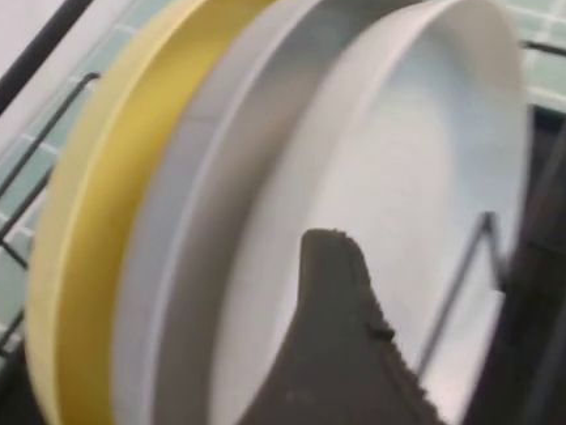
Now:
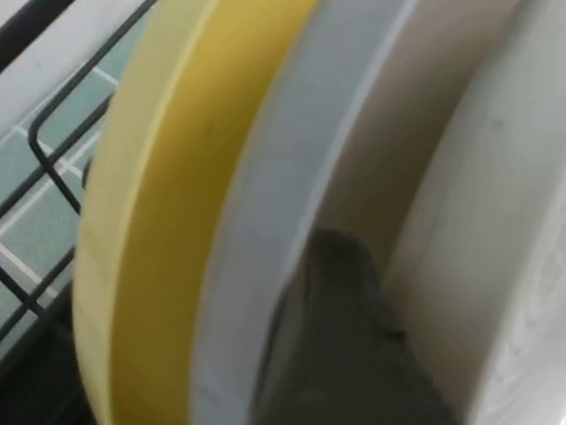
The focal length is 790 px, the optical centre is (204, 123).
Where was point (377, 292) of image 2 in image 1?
on the gripper
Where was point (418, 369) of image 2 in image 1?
on the gripper
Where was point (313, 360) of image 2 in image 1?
on the gripper
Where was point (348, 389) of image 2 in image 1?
on the gripper
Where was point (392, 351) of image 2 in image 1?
on the gripper
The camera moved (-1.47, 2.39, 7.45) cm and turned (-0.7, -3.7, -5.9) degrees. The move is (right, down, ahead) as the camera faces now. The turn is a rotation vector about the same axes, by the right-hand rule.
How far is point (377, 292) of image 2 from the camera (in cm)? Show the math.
In image 1: it moves with the camera, so can't triangulate
Depth ~ 9.2 cm
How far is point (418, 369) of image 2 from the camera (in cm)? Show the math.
In image 1: it moves with the camera, so can't triangulate
Depth ~ 7.6 cm
